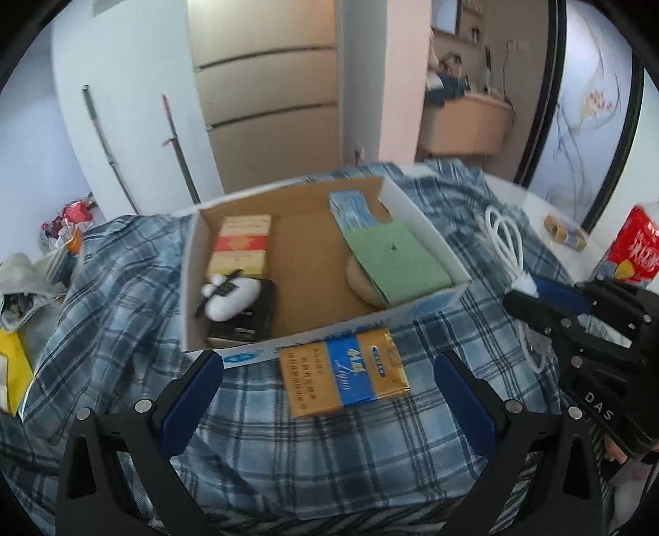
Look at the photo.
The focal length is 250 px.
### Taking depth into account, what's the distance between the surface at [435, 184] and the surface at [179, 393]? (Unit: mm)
I get 368 mm.

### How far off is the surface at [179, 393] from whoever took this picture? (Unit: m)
Maybe 0.069 m.

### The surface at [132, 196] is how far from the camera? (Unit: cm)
About 117.8 cm from the camera.

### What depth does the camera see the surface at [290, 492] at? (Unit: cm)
The camera is 12.3 cm from the surface at [290, 492].

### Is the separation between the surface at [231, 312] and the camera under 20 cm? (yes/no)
yes

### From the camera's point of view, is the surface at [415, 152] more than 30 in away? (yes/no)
yes

